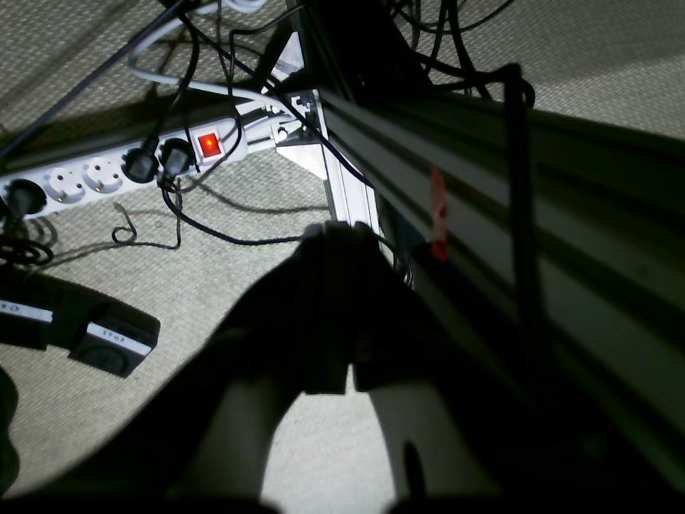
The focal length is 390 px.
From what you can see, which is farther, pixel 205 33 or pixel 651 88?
pixel 651 88

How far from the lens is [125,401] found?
73.3 cm

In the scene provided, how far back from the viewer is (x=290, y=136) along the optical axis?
1.753 ft

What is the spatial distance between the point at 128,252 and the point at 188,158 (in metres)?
0.232

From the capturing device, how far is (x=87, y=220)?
56.2cm

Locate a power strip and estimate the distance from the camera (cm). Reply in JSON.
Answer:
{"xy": [83, 179], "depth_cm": 44.8}

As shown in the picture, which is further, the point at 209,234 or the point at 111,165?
the point at 209,234

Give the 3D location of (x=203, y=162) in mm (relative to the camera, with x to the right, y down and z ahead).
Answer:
(-178, -120, 491)

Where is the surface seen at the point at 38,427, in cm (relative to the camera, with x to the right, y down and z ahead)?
(-57.7, 32.4, 71.1)

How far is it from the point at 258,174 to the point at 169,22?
22.2 centimetres

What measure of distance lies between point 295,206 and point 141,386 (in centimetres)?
45.9

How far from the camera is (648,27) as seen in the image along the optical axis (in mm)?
698

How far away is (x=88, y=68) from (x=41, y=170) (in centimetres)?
14.5

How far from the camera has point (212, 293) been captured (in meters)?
0.671

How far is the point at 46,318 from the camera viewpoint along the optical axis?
1.858ft

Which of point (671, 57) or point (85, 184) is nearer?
point (85, 184)

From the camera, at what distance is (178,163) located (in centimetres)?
46.0

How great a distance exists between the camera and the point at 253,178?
23.64 inches
